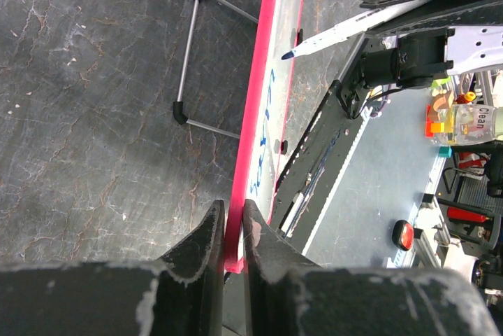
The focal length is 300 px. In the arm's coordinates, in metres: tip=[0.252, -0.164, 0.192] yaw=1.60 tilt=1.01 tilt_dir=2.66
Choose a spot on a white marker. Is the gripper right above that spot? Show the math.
White marker: pixel (357, 24)
Going straight down, the gripper lands at: (117, 181)
Gap right in the picture ~ 0.066 m
Gap up in the picture ~ 0.097 m
Picture right, in the arm's axes = (cos(yaw), sin(yaw)) = (cos(1.60), sin(1.60)) = (-0.029, 1.000)
Picture up, in the arm's axes = (-sin(yaw), cos(yaw)) = (-1.000, -0.029)
Move = gap right * picture right + gap up * picture up = 0.066 * (-0.029, 1.000) + 0.097 * (-1.000, -0.029) = (-0.099, 0.063) m
Target = tip + move = (0.252, -0.164) + (-0.099, 0.063) = (0.153, -0.101) m
Length of the move = sqrt((-0.099)**2 + 0.063**2) = 0.117 m
Lined up (within 0.02 m)? 0.117 >= 0.02, so no
